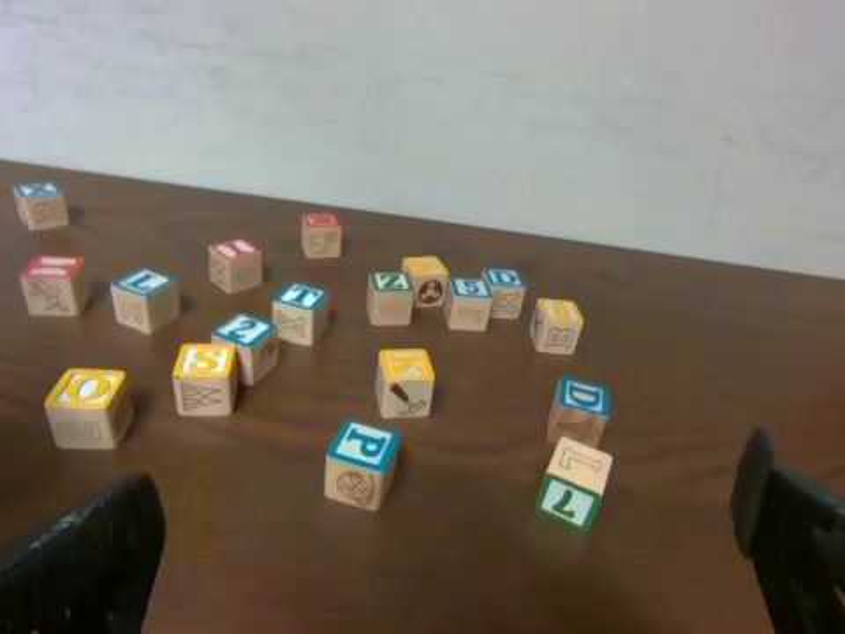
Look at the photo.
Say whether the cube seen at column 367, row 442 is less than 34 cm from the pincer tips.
Yep.

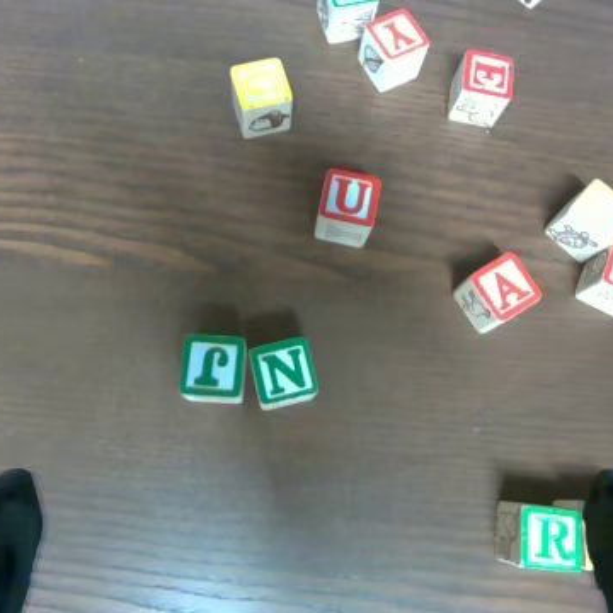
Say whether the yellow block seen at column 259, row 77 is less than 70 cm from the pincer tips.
Yep.

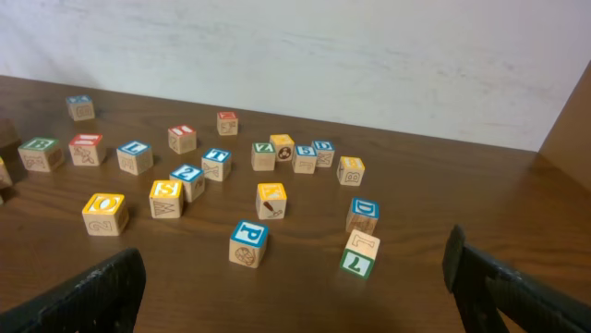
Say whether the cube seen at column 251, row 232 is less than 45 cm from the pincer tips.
Yep.

